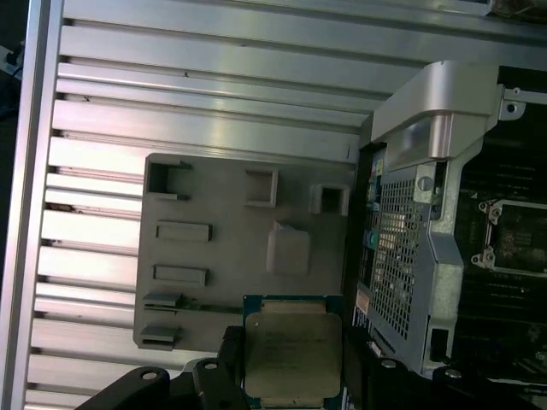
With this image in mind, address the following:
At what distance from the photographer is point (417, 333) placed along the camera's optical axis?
0.210 meters

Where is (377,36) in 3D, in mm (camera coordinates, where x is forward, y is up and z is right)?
(362, 188, 114)

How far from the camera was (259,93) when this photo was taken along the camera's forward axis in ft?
1.189

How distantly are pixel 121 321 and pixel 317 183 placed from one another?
0.260 metres

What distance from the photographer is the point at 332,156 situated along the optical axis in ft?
1.195

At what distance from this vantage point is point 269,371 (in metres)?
0.149

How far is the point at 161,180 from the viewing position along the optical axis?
0.344 meters

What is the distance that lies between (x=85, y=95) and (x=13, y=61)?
1.081 metres

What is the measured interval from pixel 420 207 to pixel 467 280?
17.8 centimetres

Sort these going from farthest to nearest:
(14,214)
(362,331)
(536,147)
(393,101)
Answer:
1. (14,214)
2. (536,147)
3. (393,101)
4. (362,331)

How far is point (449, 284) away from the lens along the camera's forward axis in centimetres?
19.8

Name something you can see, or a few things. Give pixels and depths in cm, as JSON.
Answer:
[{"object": "grey moulded plastic holder tray", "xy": [221, 257], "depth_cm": 35.9}, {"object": "small flat square cpu", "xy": [292, 352], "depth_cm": 14.9}]

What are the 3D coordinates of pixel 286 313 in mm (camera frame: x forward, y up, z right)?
(150, -46, 6)

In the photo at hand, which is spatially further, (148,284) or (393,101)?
(148,284)

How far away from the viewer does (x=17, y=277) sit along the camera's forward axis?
0.362 meters

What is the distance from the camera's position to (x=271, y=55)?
1.186 ft

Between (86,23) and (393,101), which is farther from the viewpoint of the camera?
(86,23)

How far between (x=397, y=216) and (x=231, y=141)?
0.623ft
